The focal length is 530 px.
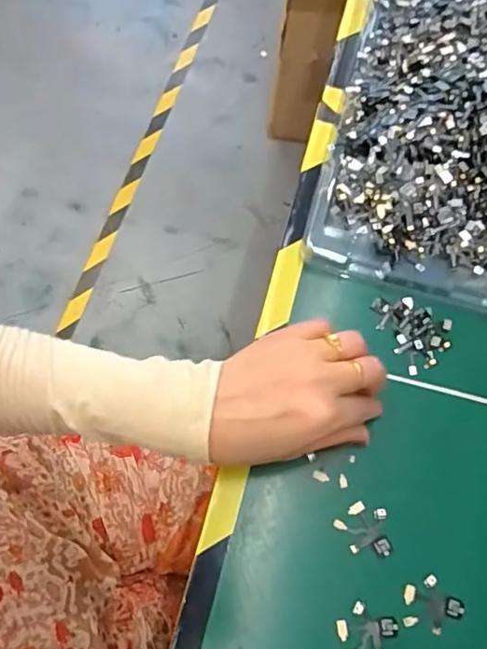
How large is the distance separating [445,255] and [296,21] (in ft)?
3.360

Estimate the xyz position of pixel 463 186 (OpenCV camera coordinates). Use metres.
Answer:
(0.163, -0.100, 0.417)

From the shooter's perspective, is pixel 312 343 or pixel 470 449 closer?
pixel 312 343

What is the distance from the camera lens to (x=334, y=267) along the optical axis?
39.9 centimetres

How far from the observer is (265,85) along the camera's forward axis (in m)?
1.541

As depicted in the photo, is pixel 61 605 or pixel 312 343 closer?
pixel 312 343

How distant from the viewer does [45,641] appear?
0.369 m

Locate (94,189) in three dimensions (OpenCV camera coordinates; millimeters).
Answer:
(-373, -325, 1350)

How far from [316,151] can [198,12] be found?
59.40 inches

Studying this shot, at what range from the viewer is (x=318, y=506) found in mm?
329

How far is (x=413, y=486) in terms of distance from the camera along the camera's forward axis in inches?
13.21

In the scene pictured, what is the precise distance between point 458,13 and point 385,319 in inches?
11.72

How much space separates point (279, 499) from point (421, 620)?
0.108 m

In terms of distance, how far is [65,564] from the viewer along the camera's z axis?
1.376ft

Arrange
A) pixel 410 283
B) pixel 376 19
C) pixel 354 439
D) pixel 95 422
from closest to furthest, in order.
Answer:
pixel 95 422, pixel 354 439, pixel 410 283, pixel 376 19

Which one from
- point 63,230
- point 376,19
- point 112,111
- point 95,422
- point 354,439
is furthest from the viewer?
point 112,111

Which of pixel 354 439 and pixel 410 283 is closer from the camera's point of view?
pixel 354 439

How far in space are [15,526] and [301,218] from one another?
326mm

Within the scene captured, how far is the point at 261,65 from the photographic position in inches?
64.66

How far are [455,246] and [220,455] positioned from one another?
23.3cm

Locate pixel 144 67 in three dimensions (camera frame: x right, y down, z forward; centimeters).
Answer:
(-28.5, -71.1, 157.6)

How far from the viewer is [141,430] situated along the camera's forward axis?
0.300m

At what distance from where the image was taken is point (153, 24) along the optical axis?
1.691 m
